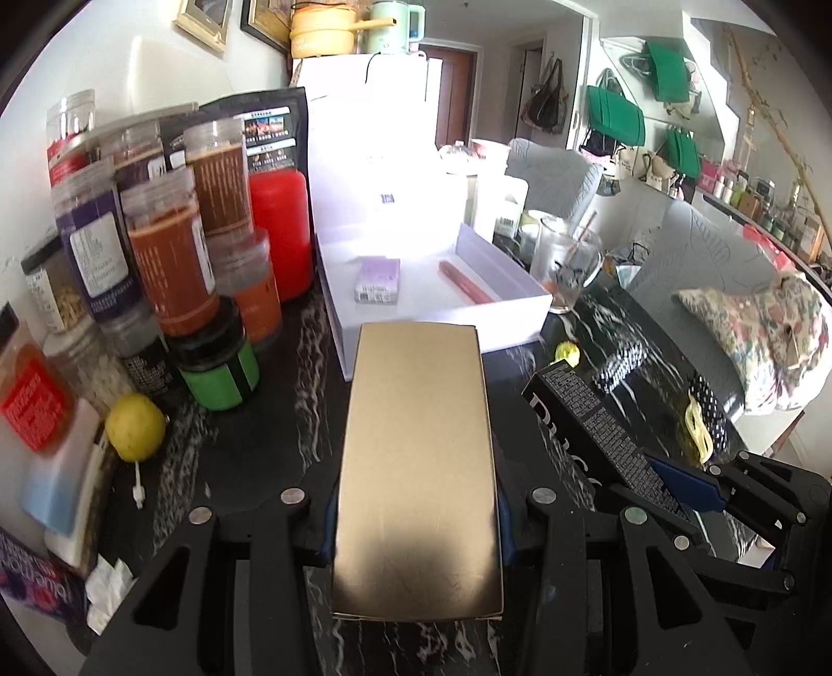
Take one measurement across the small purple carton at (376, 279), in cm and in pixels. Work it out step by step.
True size: about 5.3 cm
Edges: (357, 278), (399, 282)
Size in the image = sqrt((399 - 357)^2 + (282 - 278)^2) = 42 px
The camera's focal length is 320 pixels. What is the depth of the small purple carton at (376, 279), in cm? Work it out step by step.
Depth = focal length * true size / size in the image = 320 * 5.3 / 42 = 40.4 cm
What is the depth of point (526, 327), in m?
0.333
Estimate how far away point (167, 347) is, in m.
0.211
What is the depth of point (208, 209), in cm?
21.4
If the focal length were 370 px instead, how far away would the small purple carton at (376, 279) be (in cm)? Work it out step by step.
Depth = focal length * true size / size in the image = 370 * 5.3 / 42 = 46.7 cm
